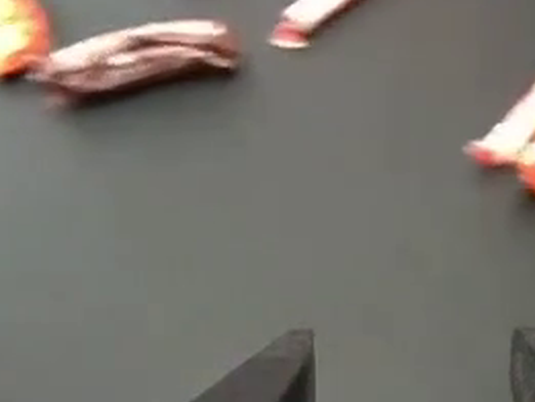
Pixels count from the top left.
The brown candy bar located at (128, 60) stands 0.9 inches high.
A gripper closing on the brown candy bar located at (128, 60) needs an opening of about 1.1 inches.
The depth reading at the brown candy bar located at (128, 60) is 12.7 inches.
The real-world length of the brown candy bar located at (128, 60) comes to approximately 4.0 inches.
